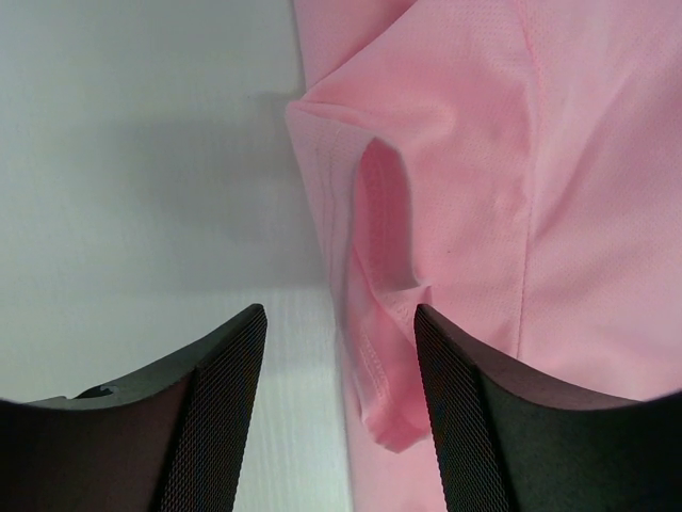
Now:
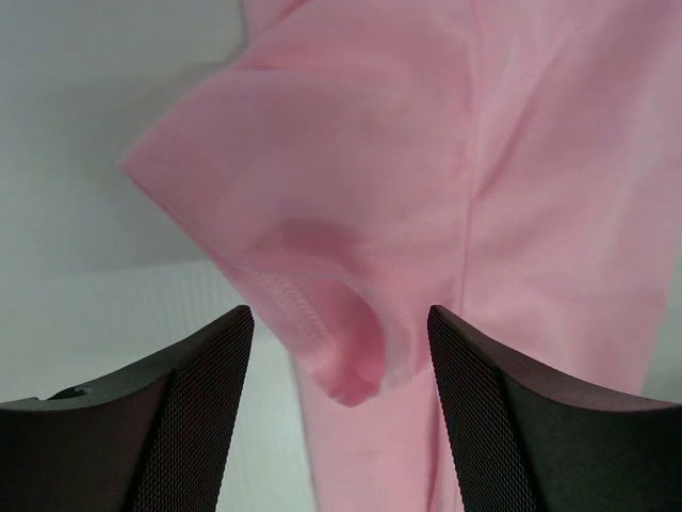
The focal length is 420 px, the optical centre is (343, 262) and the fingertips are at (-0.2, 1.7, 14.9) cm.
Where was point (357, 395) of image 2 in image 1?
[404, 440]
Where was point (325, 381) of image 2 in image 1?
[375, 424]
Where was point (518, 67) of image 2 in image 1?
[579, 105]
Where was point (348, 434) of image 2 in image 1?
[394, 485]
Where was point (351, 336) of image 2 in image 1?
[399, 377]
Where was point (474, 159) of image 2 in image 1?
[532, 198]
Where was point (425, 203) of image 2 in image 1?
[479, 242]
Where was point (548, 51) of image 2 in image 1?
[612, 88]
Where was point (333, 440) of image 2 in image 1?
[378, 490]
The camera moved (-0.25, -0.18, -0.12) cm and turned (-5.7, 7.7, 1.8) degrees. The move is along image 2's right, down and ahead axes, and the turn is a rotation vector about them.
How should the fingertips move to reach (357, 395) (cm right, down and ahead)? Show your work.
In image 1: (404, 440)
Lens distortion: small
With the camera's turn undone = (404, 440) rotated by (5.7, -7.7, -1.8) degrees = (351, 390)
Shift in x = 351 - 357 = -6 px, too small to triangulate
Estimated depth ≈ 19.9 cm
Right of the camera = (x - centre x) · depth / focal length = (357 - 343) · 19.9 / 420 = 0.7 cm
Down from the camera = (y - centre y) · depth / focal length = (395 - 262) · 19.9 / 420 = 6.3 cm
From the fingertips = (right, down, depth) - fingertips = (0.7, 6.3, 19.9) - (-0.2, 1.7, 14.9) = (0.9, 4.6, 5.0) cm
Between the fingers? no
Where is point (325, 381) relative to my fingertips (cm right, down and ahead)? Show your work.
In image 1: (375, 424)
Lens distortion: small
With the camera's turn undone = (375, 424) rotated by (5.7, -7.7, -1.8) degrees = (323, 377)
Shift in y = 377 - 381 = -4 px, too small to triangulate
Estimated depth ≈ 19.3 cm
Right of the camera = (x - centre x) · depth / focal length = (325 - 343) · 19.3 / 420 = -0.8 cm
Down from the camera = (y - centre y) · depth / focal length = (381 - 262) · 19.3 / 420 = 5.5 cm
From the fingertips = (right, down, depth) - fingertips = (-0.8, 5.5, 19.3) - (-0.2, 1.7, 14.9) = (-0.6, 3.8, 4.4) cm
Between the fingers? no
